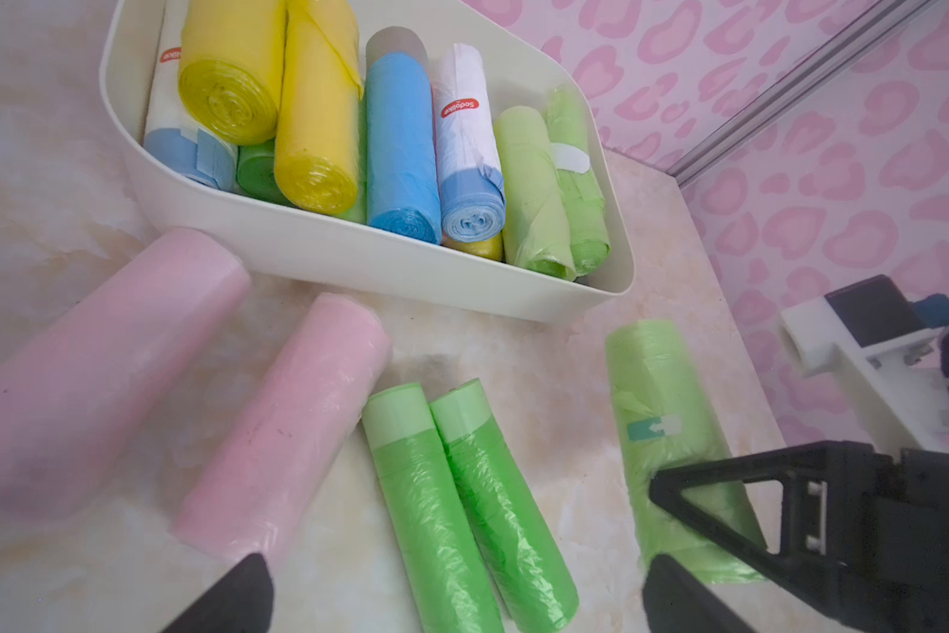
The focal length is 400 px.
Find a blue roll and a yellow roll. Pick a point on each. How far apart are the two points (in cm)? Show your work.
Blue roll: at (404, 209), depth: about 22.7 cm
Yellow roll: at (316, 145), depth: about 20.7 cm
Difference across the image: about 5.0 cm
Depth difference = 22.7 - 20.7 = 2.0 cm
Total distance = sqrt(difference across the image^2 + depth difference^2) = sqrt(5.0^2 + 2.0^2) = 5.4 cm
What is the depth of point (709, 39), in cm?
49.6
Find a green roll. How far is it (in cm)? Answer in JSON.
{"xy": [512, 532], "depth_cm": 24.0}
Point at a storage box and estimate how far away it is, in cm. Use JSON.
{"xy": [288, 242], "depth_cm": 21.4}
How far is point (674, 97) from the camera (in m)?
0.565
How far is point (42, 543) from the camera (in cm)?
16.7
